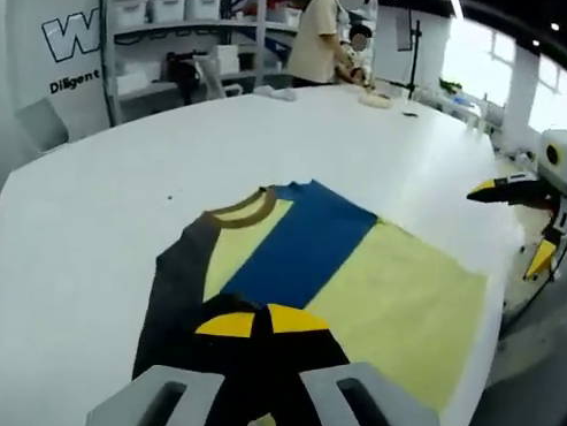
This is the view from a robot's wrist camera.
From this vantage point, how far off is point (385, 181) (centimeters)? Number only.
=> 52.5
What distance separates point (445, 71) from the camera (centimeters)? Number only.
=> 385.9
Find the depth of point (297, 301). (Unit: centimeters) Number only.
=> 27.8
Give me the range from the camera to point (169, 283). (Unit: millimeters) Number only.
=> 271
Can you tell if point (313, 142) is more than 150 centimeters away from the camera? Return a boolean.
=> false
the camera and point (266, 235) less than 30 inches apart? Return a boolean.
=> true
